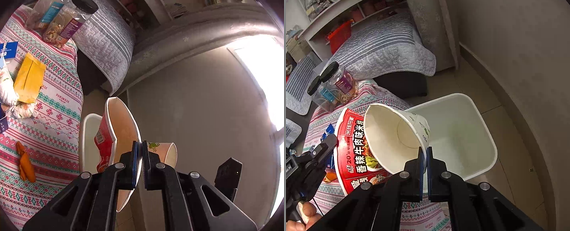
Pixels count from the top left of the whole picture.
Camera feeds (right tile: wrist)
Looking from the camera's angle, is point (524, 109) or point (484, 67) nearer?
point (524, 109)

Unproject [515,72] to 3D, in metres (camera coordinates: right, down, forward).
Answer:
(0.366, -0.185, 0.396)

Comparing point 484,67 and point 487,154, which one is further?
point 484,67

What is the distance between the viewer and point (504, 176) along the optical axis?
0.413 m

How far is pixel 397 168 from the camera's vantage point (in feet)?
0.454

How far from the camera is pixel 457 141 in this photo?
0.467 meters

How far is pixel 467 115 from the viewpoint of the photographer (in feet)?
1.182

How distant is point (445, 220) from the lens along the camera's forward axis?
0.947 ft

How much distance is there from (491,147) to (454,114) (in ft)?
0.564

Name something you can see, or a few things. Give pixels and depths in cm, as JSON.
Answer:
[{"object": "white bin", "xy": [486, 134], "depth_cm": 27.6}, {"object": "tipped paper cup", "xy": [394, 134], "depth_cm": 15.6}]

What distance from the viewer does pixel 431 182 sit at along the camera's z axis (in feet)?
0.237

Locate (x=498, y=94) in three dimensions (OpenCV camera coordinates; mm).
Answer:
(379, -113, 581)

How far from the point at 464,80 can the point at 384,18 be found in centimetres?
98.2

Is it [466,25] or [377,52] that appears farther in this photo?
[466,25]

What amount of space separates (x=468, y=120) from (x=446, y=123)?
0.298ft

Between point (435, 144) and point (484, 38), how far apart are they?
1.878ft

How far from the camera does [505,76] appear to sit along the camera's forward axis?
48.0cm

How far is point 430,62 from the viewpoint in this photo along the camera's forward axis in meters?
0.470
